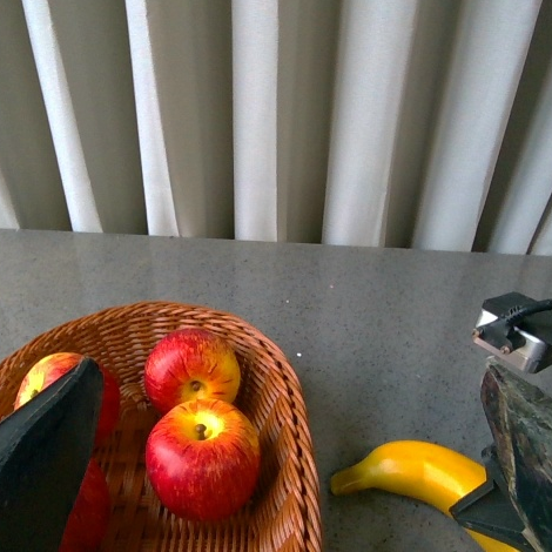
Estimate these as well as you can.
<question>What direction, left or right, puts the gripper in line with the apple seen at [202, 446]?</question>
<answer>left</answer>
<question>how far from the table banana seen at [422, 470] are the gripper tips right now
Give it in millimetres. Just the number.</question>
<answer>279</answer>
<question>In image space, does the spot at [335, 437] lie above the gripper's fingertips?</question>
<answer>no</answer>
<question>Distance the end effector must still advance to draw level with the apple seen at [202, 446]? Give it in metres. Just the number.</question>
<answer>0.109</answer>
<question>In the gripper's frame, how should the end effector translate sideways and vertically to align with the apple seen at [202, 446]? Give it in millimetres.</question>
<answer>33 left; 153 down</answer>
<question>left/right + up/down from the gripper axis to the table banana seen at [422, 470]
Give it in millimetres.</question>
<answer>116 right; 213 down</answer>
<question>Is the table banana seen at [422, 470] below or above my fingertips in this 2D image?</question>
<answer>below</answer>
